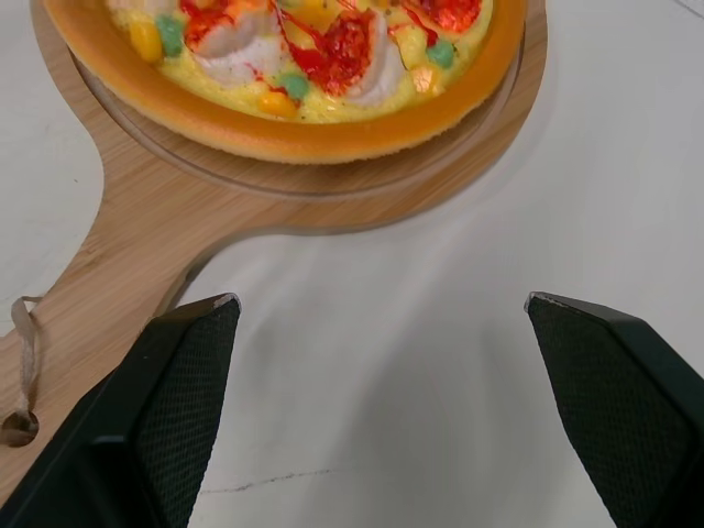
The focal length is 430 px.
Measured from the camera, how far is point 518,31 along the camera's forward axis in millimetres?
148

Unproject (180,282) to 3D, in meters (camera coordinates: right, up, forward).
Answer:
(-0.053, -0.005, 0.132)

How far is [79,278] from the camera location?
125 mm

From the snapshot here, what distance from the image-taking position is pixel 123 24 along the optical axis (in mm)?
131

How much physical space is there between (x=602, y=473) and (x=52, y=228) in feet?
0.533

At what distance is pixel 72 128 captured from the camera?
0.485 ft

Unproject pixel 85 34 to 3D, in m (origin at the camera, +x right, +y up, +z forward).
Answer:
(-0.078, 0.068, 0.124)

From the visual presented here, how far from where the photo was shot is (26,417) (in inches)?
4.55

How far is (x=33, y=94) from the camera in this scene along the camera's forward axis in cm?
14.9

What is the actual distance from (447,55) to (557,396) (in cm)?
10.7

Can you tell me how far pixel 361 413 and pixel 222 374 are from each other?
5.6cm

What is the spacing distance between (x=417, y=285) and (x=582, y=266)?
6.3 cm

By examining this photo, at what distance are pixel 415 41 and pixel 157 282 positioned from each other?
10.9cm

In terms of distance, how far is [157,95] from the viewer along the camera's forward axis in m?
0.121

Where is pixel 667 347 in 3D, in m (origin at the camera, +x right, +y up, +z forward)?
(0.051, -0.013, 0.069)

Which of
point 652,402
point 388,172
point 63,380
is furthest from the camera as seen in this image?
point 388,172

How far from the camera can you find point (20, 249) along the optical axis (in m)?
0.135

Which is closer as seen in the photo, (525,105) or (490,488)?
(490,488)

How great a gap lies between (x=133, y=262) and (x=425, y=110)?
0.100 meters

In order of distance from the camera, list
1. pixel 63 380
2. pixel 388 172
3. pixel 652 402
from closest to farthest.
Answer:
pixel 652 402 < pixel 63 380 < pixel 388 172

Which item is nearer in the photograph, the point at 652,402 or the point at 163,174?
the point at 652,402

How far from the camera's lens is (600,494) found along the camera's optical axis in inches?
2.97
